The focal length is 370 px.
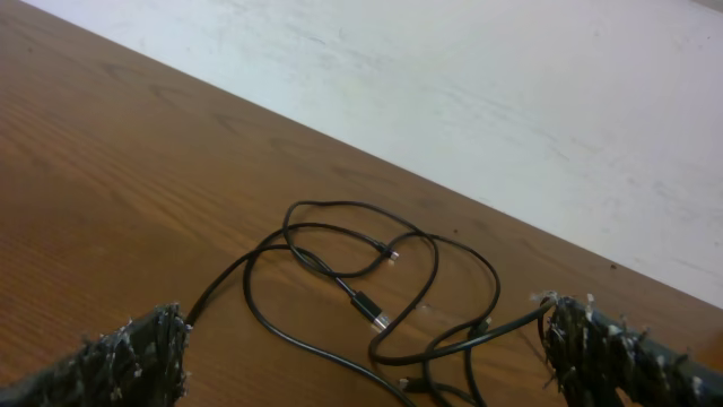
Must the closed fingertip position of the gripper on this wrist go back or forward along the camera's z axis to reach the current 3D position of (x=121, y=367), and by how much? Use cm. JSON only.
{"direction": "back", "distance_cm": 2.2}

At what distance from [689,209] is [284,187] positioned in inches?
23.50

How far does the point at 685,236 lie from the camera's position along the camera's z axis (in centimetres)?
56.3

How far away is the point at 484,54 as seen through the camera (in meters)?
0.514

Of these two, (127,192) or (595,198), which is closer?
(127,192)

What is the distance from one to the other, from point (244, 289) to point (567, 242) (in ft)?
1.754

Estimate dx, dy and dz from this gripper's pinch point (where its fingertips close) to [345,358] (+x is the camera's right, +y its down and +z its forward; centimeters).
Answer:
(-1.0, 8.6, 18.6)

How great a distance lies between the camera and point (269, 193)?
0.427 metres

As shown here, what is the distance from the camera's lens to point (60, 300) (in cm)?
24.2

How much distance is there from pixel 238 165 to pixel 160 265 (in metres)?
0.188

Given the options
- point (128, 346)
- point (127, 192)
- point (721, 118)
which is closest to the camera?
point (128, 346)

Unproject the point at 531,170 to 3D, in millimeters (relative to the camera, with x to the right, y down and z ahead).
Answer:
(270, -49, 569)

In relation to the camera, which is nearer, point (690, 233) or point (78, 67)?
point (78, 67)

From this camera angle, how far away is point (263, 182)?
44.2 centimetres

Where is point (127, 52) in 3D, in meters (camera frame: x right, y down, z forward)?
(-0.399, -0.257, 0.626)

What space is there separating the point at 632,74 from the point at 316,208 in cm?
45.5

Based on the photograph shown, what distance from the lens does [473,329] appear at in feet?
1.161

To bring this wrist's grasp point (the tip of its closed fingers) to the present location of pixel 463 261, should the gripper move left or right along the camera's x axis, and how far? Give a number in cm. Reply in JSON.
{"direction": "right", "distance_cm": 13.0}

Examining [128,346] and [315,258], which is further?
[315,258]

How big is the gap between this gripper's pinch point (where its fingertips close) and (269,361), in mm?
191

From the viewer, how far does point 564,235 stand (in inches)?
23.81

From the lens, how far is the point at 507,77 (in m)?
0.519

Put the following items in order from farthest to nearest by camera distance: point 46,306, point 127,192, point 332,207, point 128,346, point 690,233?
point 690,233
point 332,207
point 127,192
point 46,306
point 128,346

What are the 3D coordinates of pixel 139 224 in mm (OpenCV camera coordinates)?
(-192, 20, 320)

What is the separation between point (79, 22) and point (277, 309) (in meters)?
0.689

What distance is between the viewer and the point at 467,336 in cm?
34.5

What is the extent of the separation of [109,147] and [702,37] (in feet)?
2.351
